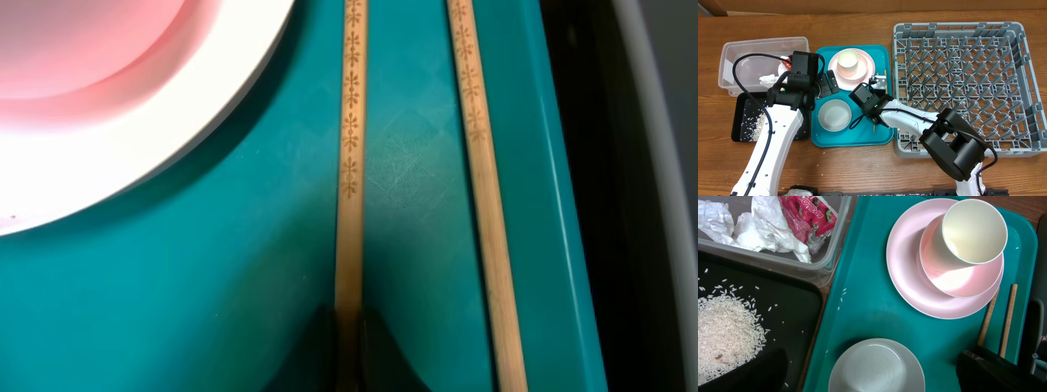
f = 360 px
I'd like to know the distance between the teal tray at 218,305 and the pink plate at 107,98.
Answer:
0.071 m
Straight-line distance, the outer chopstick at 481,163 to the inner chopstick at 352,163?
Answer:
0.038 m
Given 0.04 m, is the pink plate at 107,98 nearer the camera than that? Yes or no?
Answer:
no
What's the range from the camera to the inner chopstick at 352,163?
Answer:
0.107 m
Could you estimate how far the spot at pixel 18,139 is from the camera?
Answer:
0.103 m
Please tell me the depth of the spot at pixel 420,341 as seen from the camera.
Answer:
0.100 m
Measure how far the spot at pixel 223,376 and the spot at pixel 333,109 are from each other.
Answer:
0.085 m
